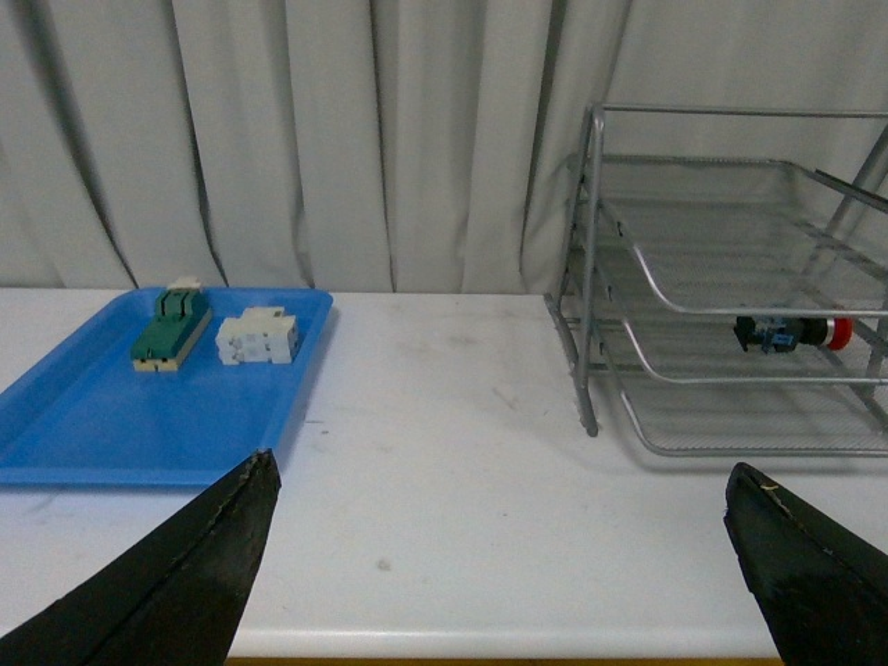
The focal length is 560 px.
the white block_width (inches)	3.3
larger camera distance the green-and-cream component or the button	green-and-cream component
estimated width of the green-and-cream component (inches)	2.2
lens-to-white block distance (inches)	23.3
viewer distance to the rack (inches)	20.7
